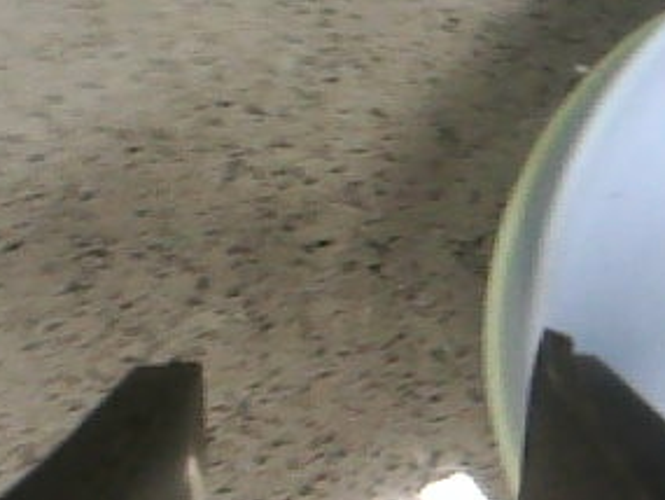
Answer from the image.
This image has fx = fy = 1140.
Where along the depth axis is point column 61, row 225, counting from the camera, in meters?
0.243 m
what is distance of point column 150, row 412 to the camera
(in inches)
4.1 in
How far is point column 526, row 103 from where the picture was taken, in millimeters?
246 mm
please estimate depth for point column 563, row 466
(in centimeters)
10.6 cm
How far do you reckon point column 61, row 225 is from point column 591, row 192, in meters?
0.110 m
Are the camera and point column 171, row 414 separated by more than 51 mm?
yes
